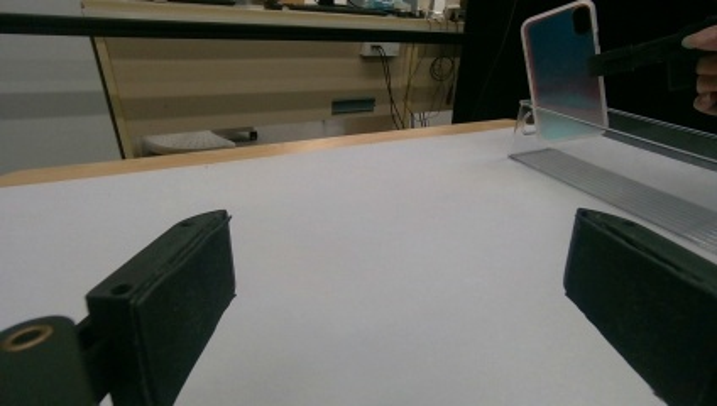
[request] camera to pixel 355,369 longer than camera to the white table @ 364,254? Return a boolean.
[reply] false
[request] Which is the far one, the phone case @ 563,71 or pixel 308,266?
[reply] the phone case @ 563,71
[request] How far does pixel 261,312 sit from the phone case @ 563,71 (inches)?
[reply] 16.1 inches
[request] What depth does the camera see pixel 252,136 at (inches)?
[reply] 83.0 inches
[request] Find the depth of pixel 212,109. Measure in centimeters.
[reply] 134.2 centimeters
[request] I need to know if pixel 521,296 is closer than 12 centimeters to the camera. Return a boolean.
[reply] false
